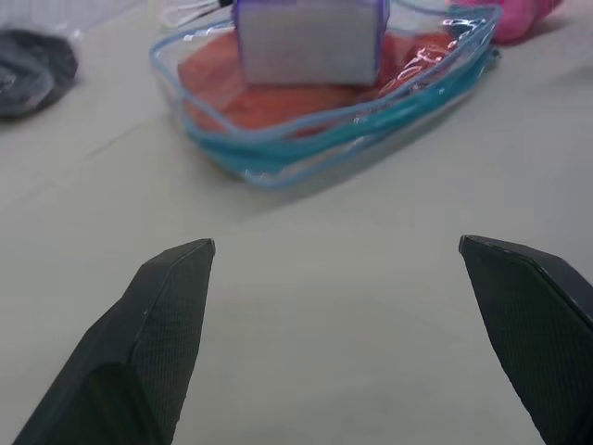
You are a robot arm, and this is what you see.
[request] Camera distance of pixel [355, 91]?
[reply] approx. 25.7 centimeters
[request] Need the closer of pixel [275, 181] and pixel [559, 369] to the camera.
[reply] pixel [559, 369]
[request] Of pixel [119, 320] and pixel [284, 209], which sits deeper in the scene?
[reply] pixel [284, 209]
[request] Please compute the straight-line distance between pixel [559, 369] and pixel [284, 209].
[reply] approx. 16.4 centimeters
[request] Pixel [228, 72] is how far from the camera?
[reply] approx. 29.5 centimeters
[request] Work out how far pixel [545, 385] is from the camera's viewpoint.
[reply] approx. 6.8 centimeters
